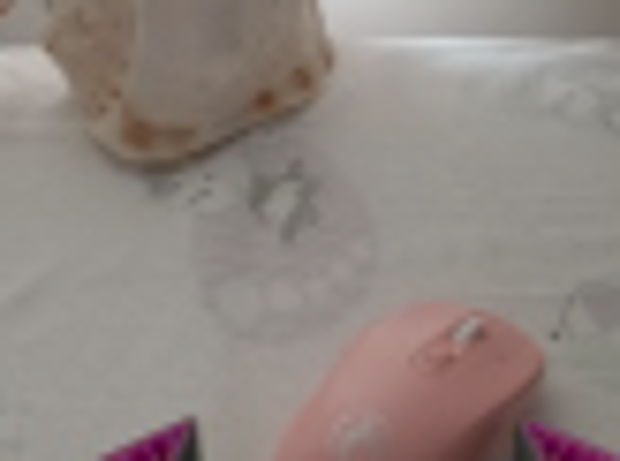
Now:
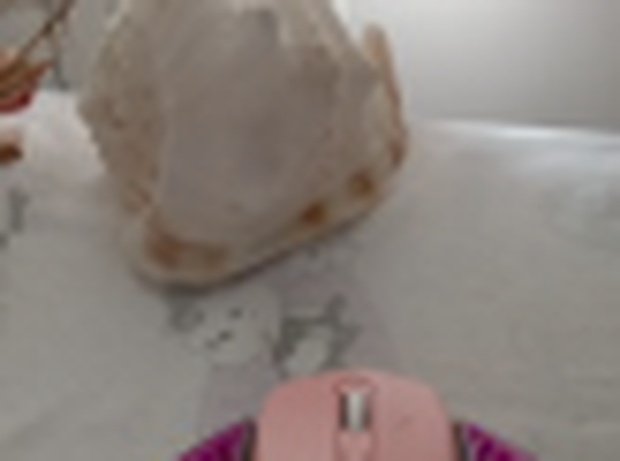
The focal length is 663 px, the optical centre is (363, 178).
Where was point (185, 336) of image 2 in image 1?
[166, 200]
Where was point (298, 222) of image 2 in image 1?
[253, 106]
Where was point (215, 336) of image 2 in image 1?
[195, 194]
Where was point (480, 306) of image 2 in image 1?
[424, 157]
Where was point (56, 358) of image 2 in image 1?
[46, 234]
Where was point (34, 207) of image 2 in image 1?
[2, 128]
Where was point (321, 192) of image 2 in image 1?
[270, 82]
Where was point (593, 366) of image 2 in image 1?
[532, 191]
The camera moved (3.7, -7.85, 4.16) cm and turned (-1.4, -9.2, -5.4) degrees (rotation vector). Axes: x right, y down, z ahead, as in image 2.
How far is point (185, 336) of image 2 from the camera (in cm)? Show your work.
In image 1: (166, 200)
Lens distortion: too large to triangulate
Estimated depth ≈ 30.2 cm
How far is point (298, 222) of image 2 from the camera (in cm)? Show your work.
In image 1: (253, 106)
Lens distortion: small
With the camera's turn undone = (253, 106) rotated by (1.4, 9.2, 5.4) degrees = (368, 86)
Shift in y = 86 - 222 = -136 px
Pixels from centre = 86 - 178 = -92 px
Depth = (focal length * move down - pixels from centre * move ahead) / shift = (663 * (-7.85) - (-92) * 4.16) / (-136) = (-5204.55 - (-382.72)) / (-136) = -4821.83 / (-136) = 35.5 cm
